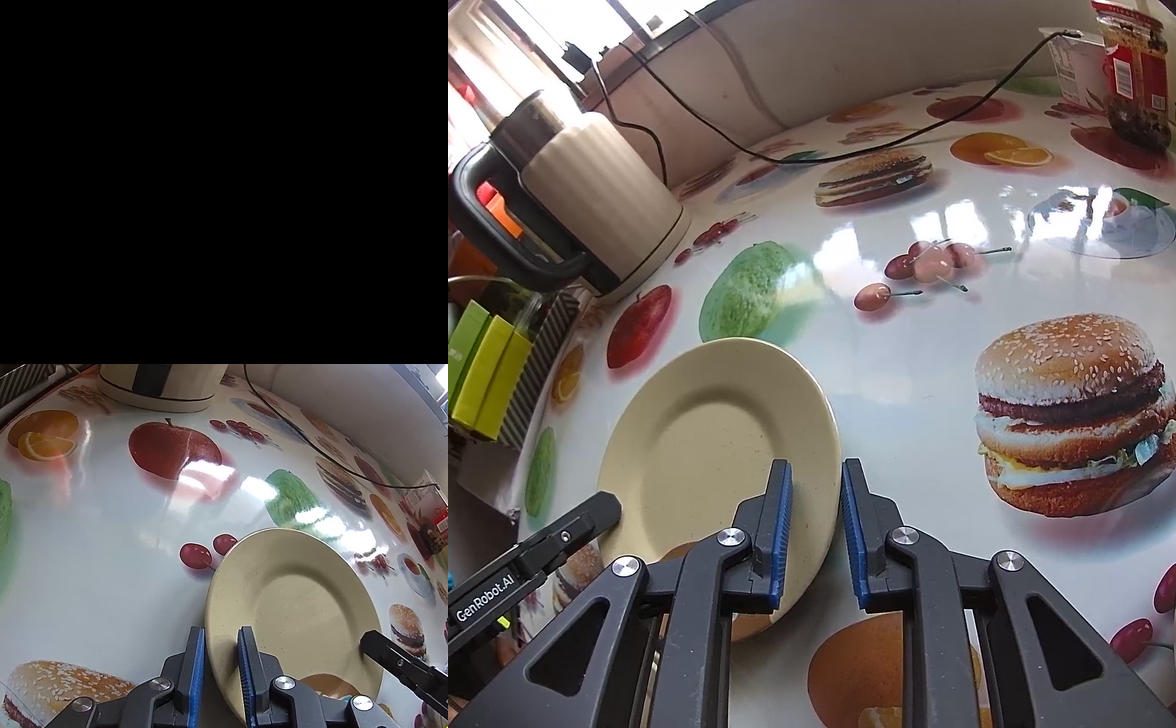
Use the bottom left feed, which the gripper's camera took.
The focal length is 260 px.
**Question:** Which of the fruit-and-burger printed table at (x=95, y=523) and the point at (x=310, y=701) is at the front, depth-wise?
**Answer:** point at (x=310, y=701)

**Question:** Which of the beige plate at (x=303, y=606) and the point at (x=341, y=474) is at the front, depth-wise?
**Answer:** beige plate at (x=303, y=606)

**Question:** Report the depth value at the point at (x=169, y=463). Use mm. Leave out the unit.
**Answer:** 193

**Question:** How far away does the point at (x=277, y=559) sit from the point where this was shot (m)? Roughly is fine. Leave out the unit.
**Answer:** 0.16

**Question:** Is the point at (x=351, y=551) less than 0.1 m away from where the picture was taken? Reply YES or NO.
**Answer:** NO

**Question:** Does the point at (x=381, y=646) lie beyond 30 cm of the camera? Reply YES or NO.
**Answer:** NO

